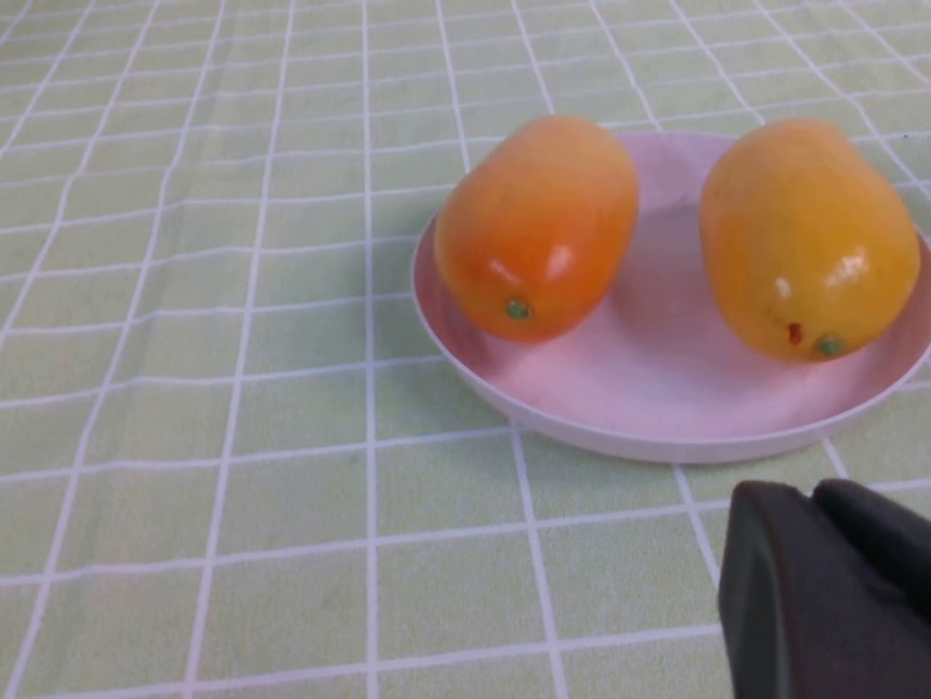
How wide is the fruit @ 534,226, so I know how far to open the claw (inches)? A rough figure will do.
I'd put it at 3 inches.
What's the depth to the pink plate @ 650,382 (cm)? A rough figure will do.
The pink plate @ 650,382 sits about 30 centimetres away.
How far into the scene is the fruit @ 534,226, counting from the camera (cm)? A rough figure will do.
About 29 centimetres from the camera.
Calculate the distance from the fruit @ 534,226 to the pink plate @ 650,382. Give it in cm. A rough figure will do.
It comes to 7 centimetres.
